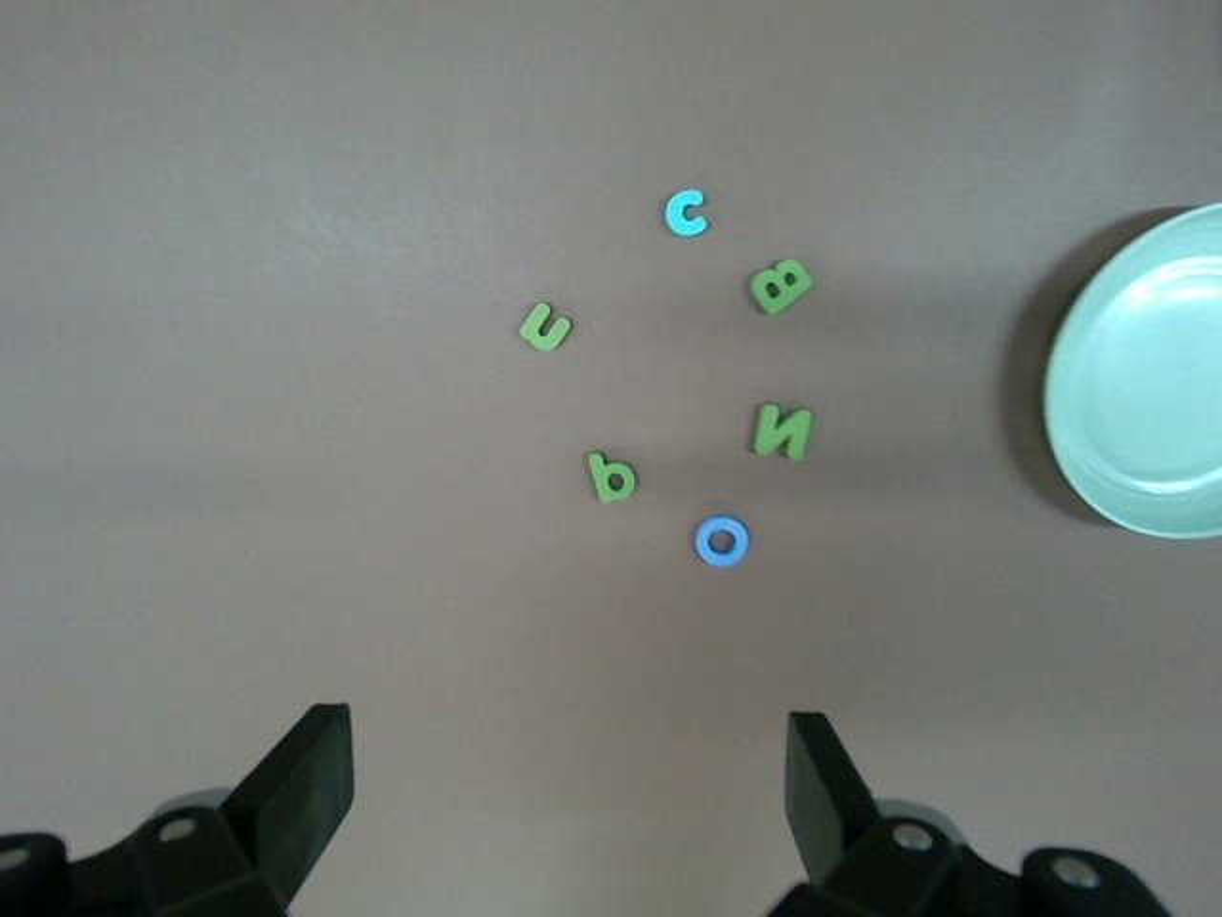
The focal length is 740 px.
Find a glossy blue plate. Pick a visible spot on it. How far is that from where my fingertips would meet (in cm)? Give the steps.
Where the fingertips would meet: at (570, 746), depth ≈ 16.4 cm
Glossy blue plate: at (1135, 363), depth ≈ 44.9 cm
Ahead = object depth − fingertip depth = 44.9 − 16.4 = 28.5 cm
Right of the fingertips ≈ 32.8 cm
Down from the fingertips ≈ -12.5 cm
Total distance = √(ahead² + right² + down²) = √(28.5² + 32.8² + (-12.5)²) = 45.2 cm
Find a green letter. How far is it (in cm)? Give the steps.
Position in the image: (774, 430)
Edges: (756, 427), (807, 435)
Size in the image = √((807 − 756)² + (435 − 427)²) = 52 px
Physical size ≈ 3.2 cm
Depth = focal length × physical size / size in the image = 740 × 3.2 / 52 = 45.5 cm
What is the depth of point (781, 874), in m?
0.550
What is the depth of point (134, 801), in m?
0.530
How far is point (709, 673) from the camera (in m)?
0.507
